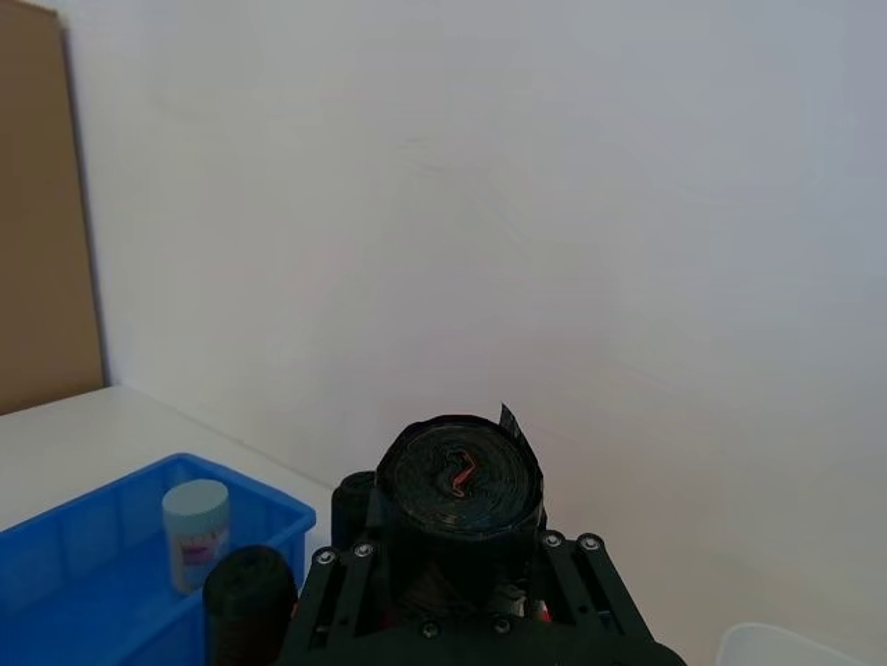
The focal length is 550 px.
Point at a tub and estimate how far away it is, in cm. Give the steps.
Location: (196, 533)
Edge pixels: (167, 536), (227, 536)
Size in the image = 227 - 167 = 60 px
Actual size ~ 4.5 cm
Distance = focal length * actual size / size in the image = 550 * 4.5 / 60 = 41.2 cm
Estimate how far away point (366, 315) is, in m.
0.53
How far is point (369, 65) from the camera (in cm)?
46.1
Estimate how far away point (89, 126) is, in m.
0.71
